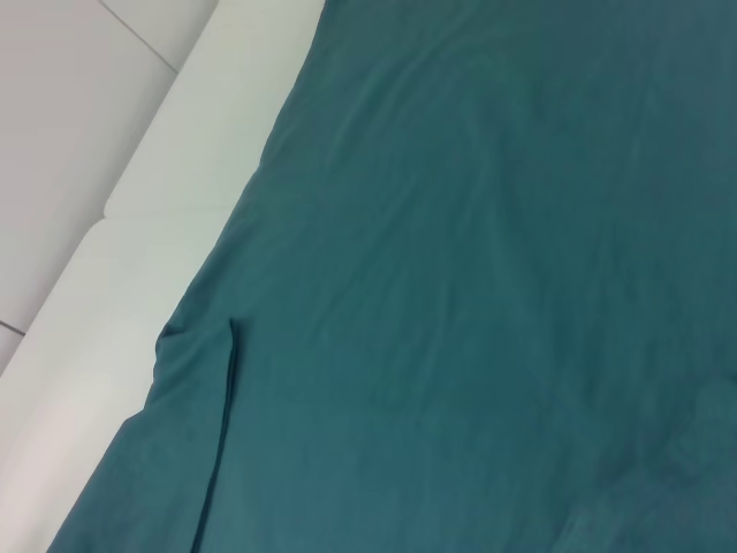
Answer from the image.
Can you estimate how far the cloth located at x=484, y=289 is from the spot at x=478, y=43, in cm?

22.8 centimetres

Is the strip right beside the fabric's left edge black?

No, it's white.

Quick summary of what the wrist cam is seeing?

The view is mostly a teal fabric with soft wrinkles and a fold near the lower left. Along the left side there's a white surface, with a pale grey area with thin dark lines in the upper left corner. No loose items are clearly visible on the fabric.

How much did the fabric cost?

Can't tell from the photo.

